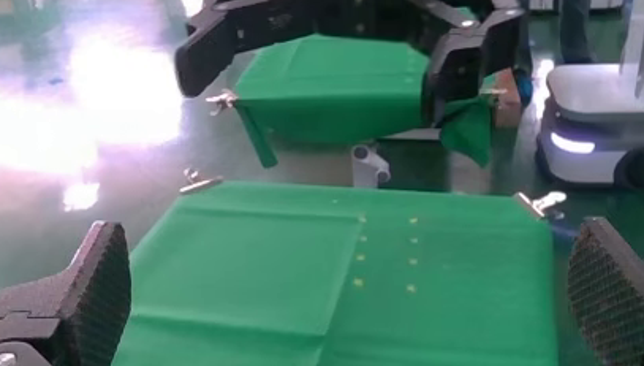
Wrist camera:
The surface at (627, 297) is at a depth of 12.9 centimeters.
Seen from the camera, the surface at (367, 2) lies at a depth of 32.4 centimeters.
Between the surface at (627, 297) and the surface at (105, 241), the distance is 10.4 centimeters.
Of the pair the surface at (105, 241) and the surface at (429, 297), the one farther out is the surface at (429, 297).
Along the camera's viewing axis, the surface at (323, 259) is 93.6 centimeters out.
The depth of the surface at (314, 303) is 85.8 centimeters.
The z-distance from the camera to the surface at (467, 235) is 98.7 centimeters.
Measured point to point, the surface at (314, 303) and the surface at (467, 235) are 26.4 centimeters apart.
